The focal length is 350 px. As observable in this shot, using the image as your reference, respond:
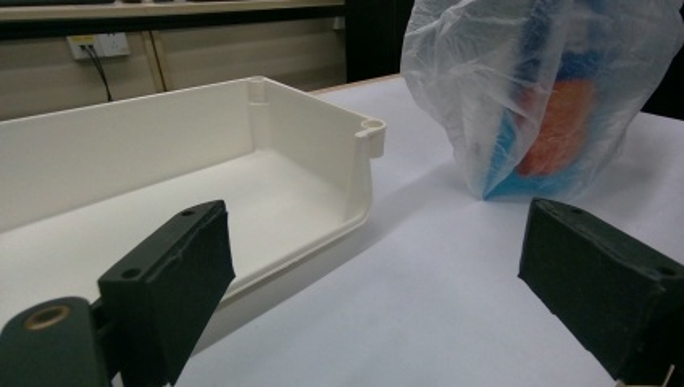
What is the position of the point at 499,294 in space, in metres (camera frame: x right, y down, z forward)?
(0.103, 0.066, 0.229)

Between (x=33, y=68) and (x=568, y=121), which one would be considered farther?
(x=33, y=68)

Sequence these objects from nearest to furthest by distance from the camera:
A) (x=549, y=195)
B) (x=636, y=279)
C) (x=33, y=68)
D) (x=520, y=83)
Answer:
(x=636, y=279)
(x=520, y=83)
(x=549, y=195)
(x=33, y=68)

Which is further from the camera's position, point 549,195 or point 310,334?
point 549,195

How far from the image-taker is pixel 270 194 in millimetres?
327

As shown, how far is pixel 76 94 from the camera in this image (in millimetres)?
1227

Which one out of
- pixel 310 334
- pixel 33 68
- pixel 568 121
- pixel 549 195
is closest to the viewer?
pixel 310 334

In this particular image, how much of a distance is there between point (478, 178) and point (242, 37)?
1.57 meters

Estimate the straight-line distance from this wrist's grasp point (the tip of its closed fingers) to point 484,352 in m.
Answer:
0.13

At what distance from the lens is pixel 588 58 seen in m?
0.25

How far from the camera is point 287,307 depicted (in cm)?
21.8

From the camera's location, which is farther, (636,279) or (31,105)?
(31,105)

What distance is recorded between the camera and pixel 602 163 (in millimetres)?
325

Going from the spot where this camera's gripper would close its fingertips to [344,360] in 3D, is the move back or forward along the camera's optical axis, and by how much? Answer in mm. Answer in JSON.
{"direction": "forward", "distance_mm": 76}

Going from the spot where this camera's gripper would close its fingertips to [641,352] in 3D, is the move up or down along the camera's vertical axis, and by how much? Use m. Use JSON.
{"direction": "down", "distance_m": 0.022}

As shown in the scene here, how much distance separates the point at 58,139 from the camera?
0.28 meters

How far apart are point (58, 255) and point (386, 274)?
240 millimetres

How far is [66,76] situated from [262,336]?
1420mm

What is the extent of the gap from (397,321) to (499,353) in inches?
2.28

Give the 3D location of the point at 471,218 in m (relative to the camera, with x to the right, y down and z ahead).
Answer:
(0.110, 0.021, 0.298)

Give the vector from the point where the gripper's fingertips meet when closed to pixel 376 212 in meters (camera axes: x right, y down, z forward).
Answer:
(0.020, 0.009, 0.191)

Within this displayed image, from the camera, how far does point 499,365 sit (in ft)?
0.61

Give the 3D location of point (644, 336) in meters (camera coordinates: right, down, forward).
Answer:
(0.055, 0.026, 0.063)

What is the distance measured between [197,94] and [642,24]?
1.189 ft

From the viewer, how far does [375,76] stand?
1620 millimetres

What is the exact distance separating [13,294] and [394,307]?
0.811 feet

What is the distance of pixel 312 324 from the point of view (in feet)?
0.68
